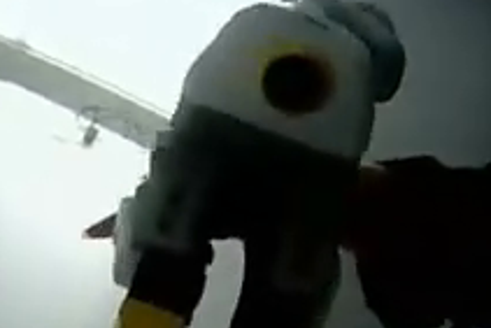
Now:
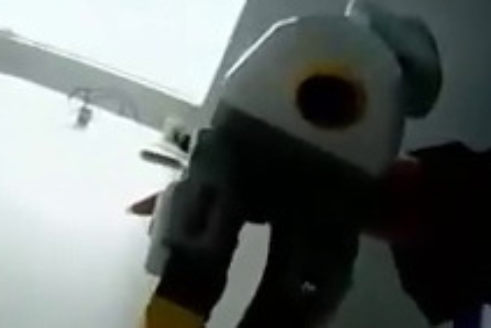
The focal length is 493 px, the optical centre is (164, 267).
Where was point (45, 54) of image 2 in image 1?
[57, 69]
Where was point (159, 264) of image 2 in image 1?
moved
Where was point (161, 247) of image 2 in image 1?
moved
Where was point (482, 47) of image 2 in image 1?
[489, 101]
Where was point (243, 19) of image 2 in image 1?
hidden
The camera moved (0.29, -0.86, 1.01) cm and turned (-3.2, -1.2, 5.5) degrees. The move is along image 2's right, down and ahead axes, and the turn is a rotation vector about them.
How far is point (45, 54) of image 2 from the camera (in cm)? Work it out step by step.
In image 1: (57, 69)
Lens distortion: too large to triangulate
Depth ≈ 246.0 cm
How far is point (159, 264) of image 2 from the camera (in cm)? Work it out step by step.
In image 1: it moved, so can't triangulate
Depth ≈ 18.7 cm
